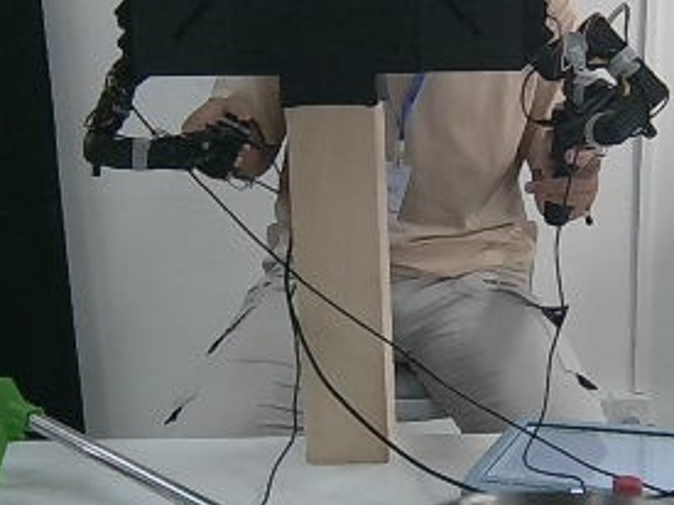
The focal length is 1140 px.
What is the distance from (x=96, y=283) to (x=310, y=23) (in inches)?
60.09

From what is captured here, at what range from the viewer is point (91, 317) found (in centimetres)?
261.0

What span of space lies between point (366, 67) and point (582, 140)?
256 mm

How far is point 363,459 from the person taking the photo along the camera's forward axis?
1262 millimetres

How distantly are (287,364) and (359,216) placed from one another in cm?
38.7

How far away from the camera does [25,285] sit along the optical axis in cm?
250.2

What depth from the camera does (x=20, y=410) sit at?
1234mm

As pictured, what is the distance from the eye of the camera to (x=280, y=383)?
152.2 centimetres

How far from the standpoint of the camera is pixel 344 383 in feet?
4.103

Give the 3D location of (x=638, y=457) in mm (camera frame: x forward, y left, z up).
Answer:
(1151, -313, -212)

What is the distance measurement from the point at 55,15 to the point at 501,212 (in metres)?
1.219

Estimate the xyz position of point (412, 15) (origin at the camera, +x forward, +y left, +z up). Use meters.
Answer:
(1.171, -0.078, 0.237)

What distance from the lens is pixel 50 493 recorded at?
1.241m

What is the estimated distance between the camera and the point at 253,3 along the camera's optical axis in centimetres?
118.9

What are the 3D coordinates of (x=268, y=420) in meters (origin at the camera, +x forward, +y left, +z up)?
(1.481, 0.089, -0.217)

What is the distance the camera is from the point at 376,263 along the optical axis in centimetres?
123.2
